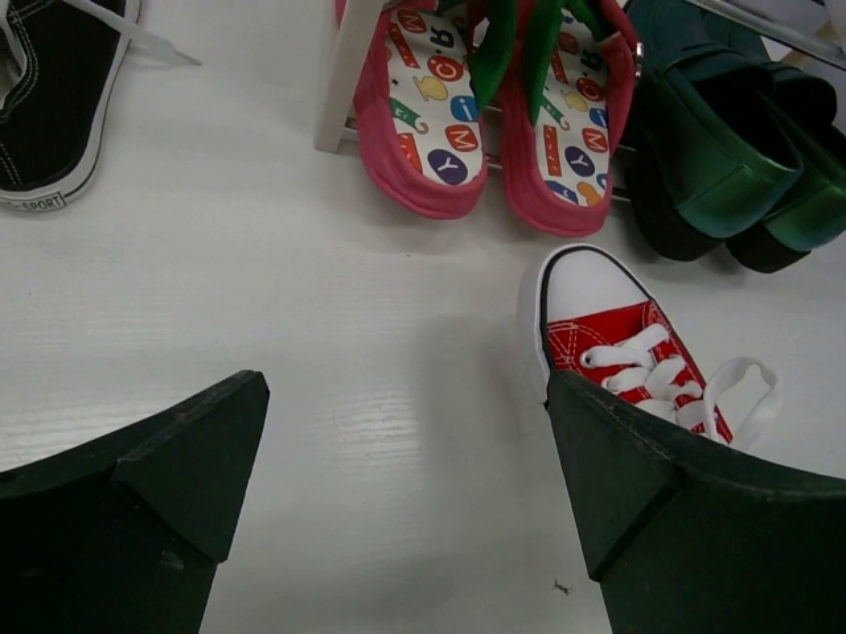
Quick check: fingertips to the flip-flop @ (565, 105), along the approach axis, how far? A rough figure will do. 12 inches
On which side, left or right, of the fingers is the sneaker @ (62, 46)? left
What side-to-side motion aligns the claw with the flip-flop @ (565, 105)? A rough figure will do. 4 inches to the right
